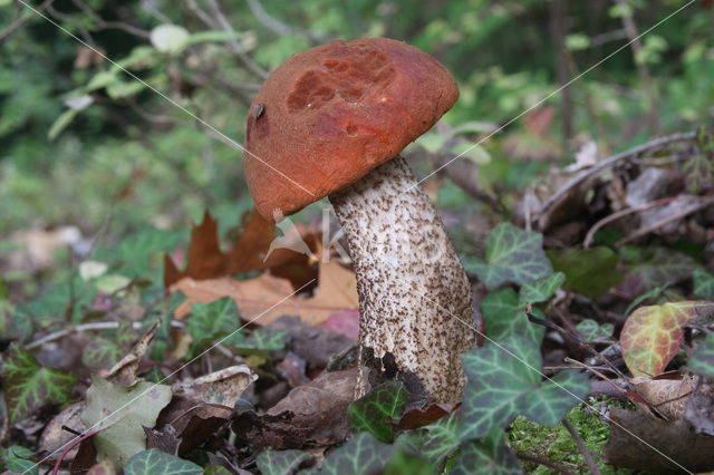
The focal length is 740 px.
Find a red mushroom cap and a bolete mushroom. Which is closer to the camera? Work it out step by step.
Red mushroom cap: at (338, 118), depth ≈ 27.9 cm
Bolete mushroom: at (368, 192), depth ≈ 30.8 cm
Compare the depths: 27.9 < 30.8
Closer: red mushroom cap
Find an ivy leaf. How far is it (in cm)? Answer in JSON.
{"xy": [513, 388], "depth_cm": 24.0}
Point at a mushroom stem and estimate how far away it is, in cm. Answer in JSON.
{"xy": [407, 279], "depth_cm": 31.1}
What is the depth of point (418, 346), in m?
0.31
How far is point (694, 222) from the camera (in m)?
0.41
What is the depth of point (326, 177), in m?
0.28
